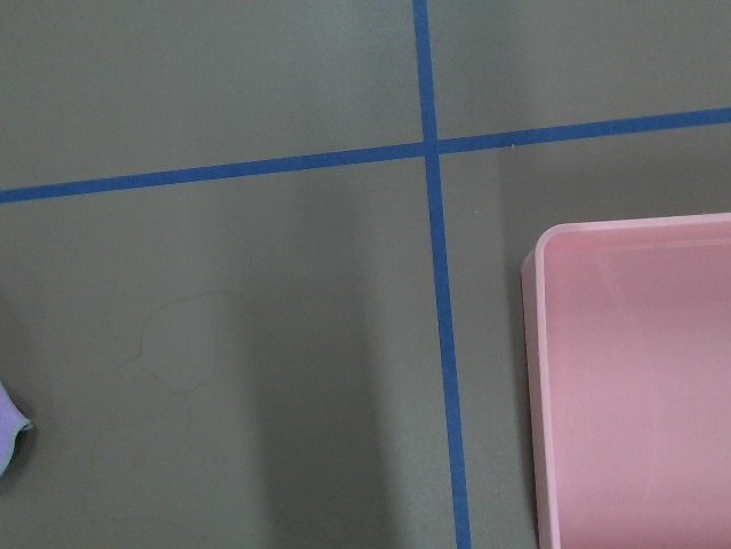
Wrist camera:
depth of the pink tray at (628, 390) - 14.0 inches.
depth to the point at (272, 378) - 15.3 inches.
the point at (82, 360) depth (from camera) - 16.0 inches.
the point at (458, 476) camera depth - 14.6 inches.
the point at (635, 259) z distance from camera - 14.0 inches.
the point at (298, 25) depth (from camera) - 15.3 inches.
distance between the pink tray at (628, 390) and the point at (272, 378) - 9.8 inches.
